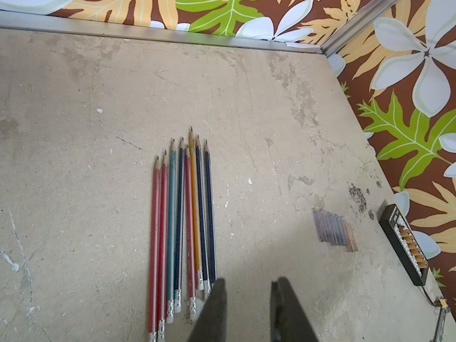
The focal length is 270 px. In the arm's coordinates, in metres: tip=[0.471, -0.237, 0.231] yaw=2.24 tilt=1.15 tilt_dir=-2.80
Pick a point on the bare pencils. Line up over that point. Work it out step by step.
Bare pencils: at (182, 233)
Going straight down, the gripper lands at: (111, 315)
Gap right in the picture: about 0.054 m
Gap up in the picture: about 0.075 m
Picture right, in the arm's axes = (cos(yaw), sin(yaw)) = (cos(2.24), sin(2.24)) = (-0.620, 0.784)
Picture up, in the arm's axes = (-sin(yaw), cos(yaw)) = (-0.784, -0.620)
Move = gap right * picture right + gap up * picture up = 0.054 * (-0.620, 0.784) + 0.075 * (-0.784, -0.620) = (-0.092, -0.004) m
New position = tip + move = (0.471, -0.237) + (-0.092, -0.004) = (0.379, -0.241) m
Distance to move = sqrt((-0.092)^2 + (-0.004)^2) = 0.092 m
Lined up before moving (within 0.02 m)? 0.092 >= 0.02, so no
